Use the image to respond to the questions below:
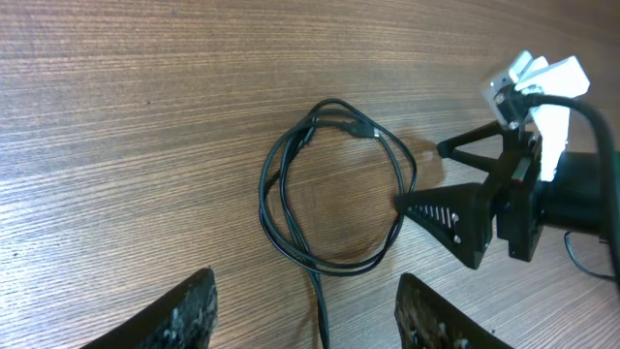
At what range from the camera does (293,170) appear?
253 millimetres

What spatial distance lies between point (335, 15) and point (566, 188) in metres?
0.229

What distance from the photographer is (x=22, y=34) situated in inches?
7.20

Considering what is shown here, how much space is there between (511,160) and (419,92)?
0.432 ft

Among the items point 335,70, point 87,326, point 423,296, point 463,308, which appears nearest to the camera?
point 423,296

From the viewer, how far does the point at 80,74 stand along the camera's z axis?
0.635ft

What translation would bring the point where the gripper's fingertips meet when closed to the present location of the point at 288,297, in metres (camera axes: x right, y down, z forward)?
(-0.016, 0.060, 0.145)

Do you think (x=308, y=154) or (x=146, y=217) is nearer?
(x=146, y=217)

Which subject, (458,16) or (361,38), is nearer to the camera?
(361,38)

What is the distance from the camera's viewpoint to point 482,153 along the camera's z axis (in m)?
0.367

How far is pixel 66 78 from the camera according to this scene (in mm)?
190

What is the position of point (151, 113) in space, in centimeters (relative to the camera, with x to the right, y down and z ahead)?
(-10.7, -4.1, 21.0)

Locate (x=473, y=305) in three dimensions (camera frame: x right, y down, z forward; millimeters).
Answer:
(174, 140, 333)

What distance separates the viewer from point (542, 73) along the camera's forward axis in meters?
0.188

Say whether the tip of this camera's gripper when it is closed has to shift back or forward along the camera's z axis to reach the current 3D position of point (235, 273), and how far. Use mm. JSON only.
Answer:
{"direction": "forward", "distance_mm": 129}

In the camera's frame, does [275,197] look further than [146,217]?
Yes

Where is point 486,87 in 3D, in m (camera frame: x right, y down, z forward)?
(0.116, -0.058, 0.206)

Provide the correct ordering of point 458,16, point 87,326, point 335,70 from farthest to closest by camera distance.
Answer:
point 458,16 > point 335,70 > point 87,326

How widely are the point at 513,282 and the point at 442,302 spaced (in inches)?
14.82

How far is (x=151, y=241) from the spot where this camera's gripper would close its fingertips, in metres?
0.148

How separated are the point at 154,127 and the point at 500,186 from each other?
0.234 m

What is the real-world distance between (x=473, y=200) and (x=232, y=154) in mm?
169

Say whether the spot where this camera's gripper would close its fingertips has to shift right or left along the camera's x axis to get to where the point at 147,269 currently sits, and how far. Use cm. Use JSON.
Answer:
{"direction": "left", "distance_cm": 10.3}

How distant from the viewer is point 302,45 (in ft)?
0.881

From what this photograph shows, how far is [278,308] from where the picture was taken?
0.236 meters

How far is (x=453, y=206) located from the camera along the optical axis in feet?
0.723

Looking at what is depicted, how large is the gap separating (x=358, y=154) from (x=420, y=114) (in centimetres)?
9.3
